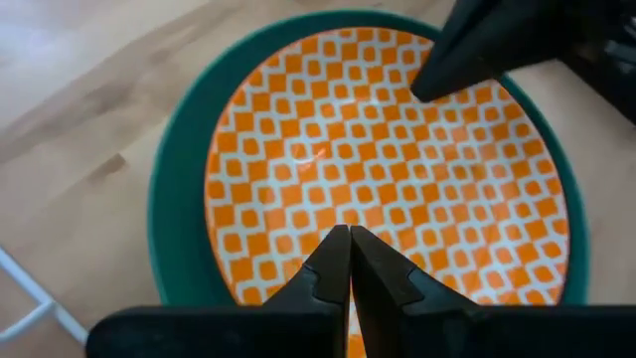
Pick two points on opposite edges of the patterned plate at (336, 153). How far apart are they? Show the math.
Actual size ≈ 21.2 cm
Edges: (207, 166), (554, 166)
Size in the image = 554 - 207 = 347 px
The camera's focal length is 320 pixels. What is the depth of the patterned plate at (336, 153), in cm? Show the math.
Distance = focal length · actual size / size in the image = 320 · 21.2 / 347 = 19.6 cm
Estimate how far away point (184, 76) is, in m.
0.213
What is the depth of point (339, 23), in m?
0.213
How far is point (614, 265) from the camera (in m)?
0.236
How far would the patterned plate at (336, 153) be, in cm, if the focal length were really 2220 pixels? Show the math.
Distance = focal length · actual size / size in the image = 2220 · 21.2 / 347 = 135.6 cm
